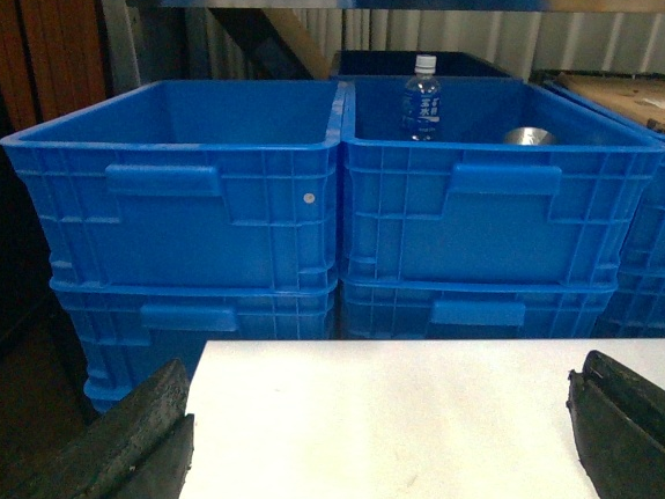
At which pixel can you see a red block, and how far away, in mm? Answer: I can't find the red block in this picture.
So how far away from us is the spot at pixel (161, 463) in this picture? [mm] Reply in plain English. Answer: I'd say 88 millimeters.
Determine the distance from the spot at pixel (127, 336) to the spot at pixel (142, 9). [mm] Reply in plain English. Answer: 520 millimeters
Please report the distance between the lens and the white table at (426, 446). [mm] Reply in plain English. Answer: Depth: 379 millimeters.
